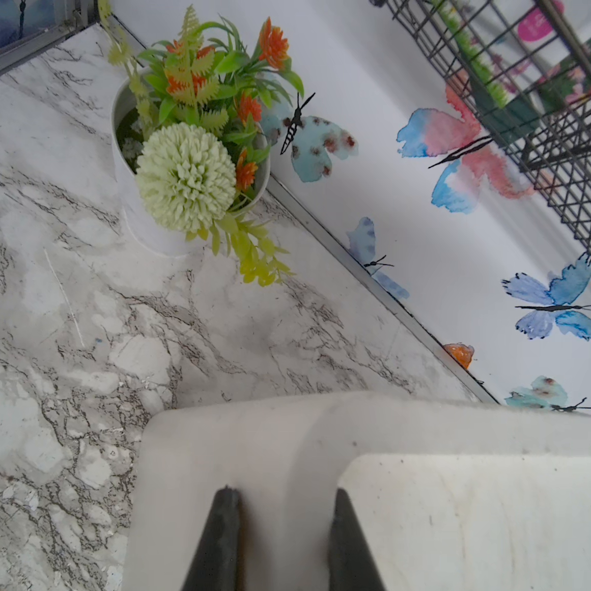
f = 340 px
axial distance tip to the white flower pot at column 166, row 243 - 26 cm.
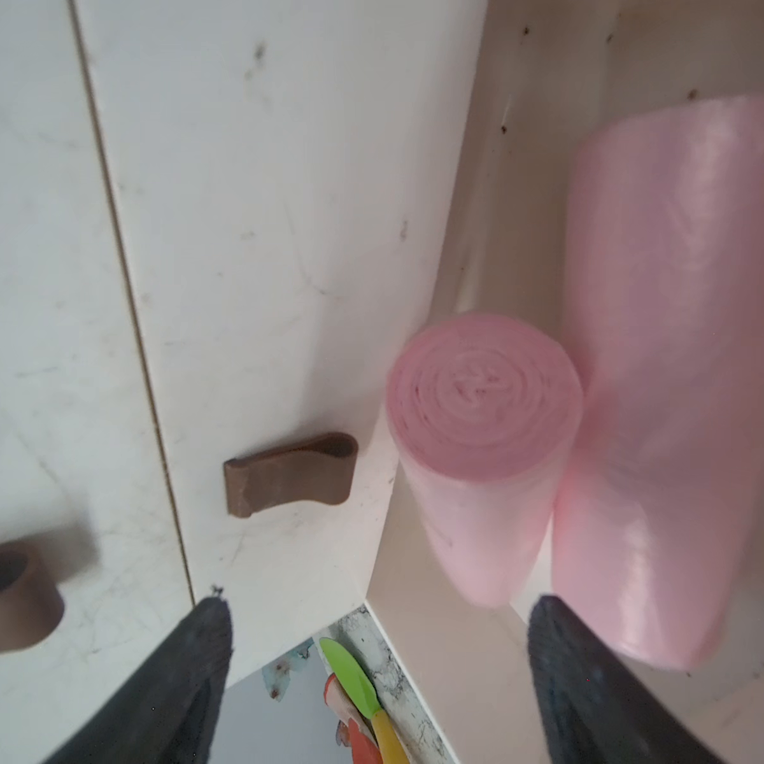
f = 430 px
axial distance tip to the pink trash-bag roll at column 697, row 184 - 3 cm.
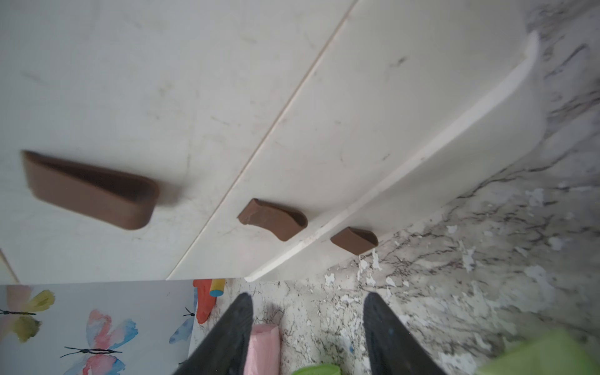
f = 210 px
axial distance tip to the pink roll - 7 cm.
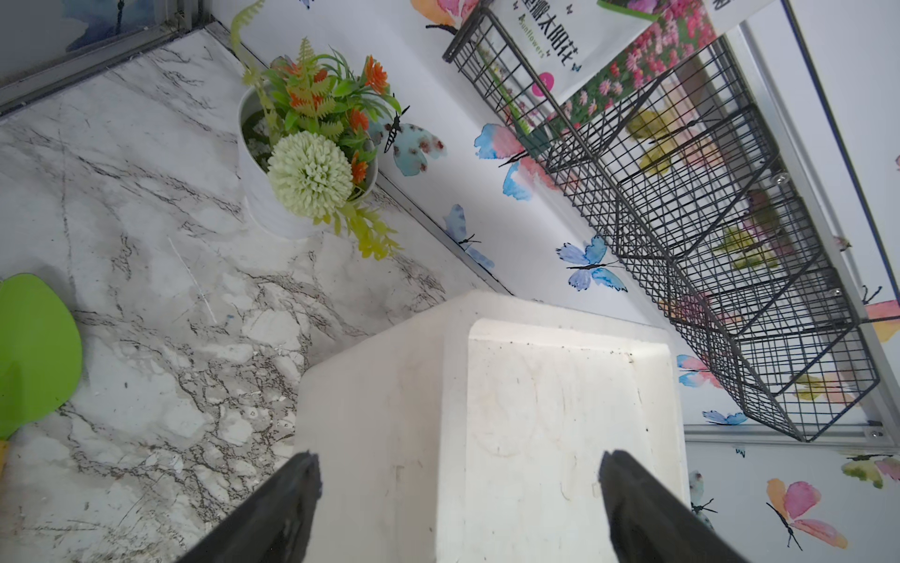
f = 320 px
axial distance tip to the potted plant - 20 cm.
